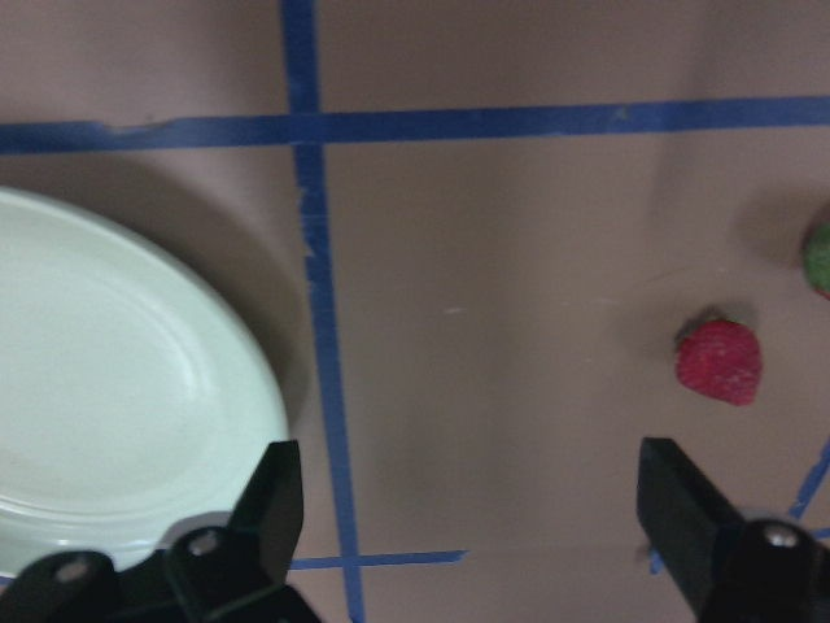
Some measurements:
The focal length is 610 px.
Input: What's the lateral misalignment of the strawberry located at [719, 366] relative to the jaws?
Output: right 9.6 centimetres
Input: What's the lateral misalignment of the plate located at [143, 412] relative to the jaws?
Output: left 12.7 centimetres
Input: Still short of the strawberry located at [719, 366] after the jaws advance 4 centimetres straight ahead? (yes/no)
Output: yes
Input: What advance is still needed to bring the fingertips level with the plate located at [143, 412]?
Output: 8.0 centimetres
